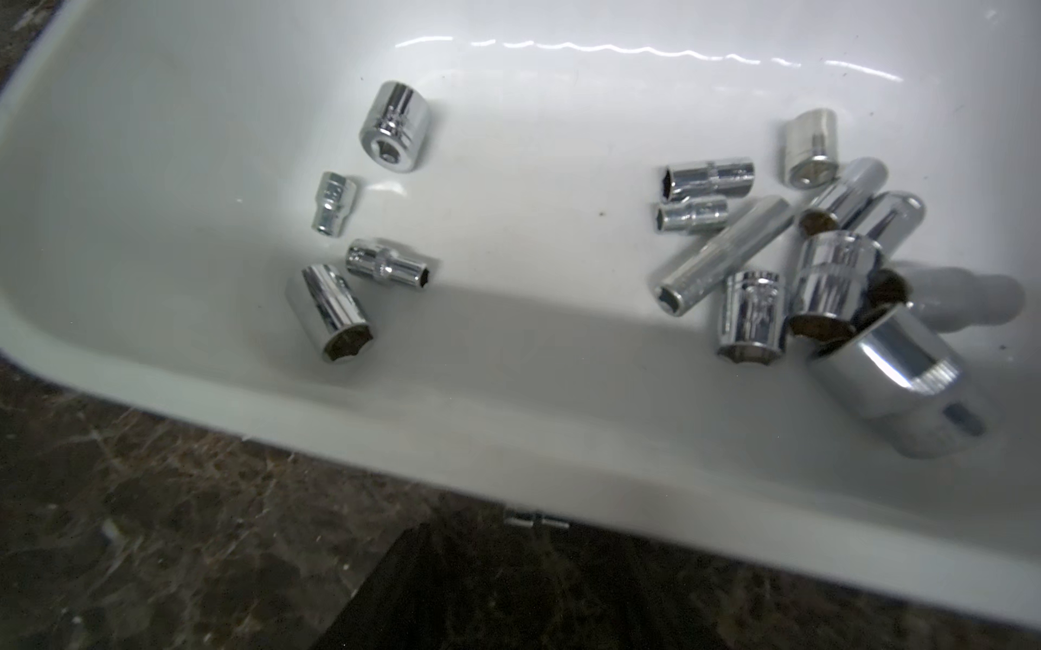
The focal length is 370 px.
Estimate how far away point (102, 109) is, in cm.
8.5
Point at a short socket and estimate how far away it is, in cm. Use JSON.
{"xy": [392, 136], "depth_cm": 12.7}
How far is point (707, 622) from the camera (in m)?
0.089
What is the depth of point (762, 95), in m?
0.124
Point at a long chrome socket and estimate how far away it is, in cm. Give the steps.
Pixel: (702, 272)
Edges: (661, 306), (787, 203)
Span in the image = √((787 − 661)² + (306 − 203)²) = 163 px
Physical span ≈ 4.7 cm
Distance = focal length × physical span / span in the image = 370 × 4.7 / 163 = 10.7 cm
